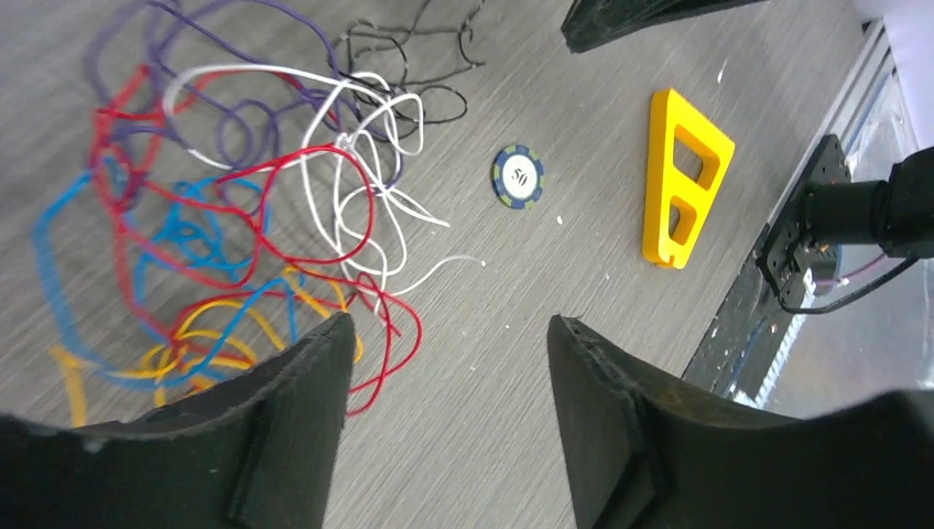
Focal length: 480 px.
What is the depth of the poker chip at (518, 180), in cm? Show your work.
Actual span ≈ 4.0 cm
Opposite edges: (518, 144), (518, 208)
Span in the image = 208 - 144 = 64 px
Depth = focal length * actual span / span in the image = 480 * 4.0 / 64 = 30.0 cm
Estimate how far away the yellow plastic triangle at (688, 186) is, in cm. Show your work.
Actual span ≈ 12.5 cm
Opposite edges: (684, 266), (693, 107)
Span in the image = sqrt((693 - 684)^2 + (266 - 107)^2) = 159 px
Depth = focal length * actual span / span in the image = 480 * 12.5 / 159 = 37.7 cm
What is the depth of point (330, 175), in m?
0.239
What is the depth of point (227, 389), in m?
0.087
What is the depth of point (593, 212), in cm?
33.8
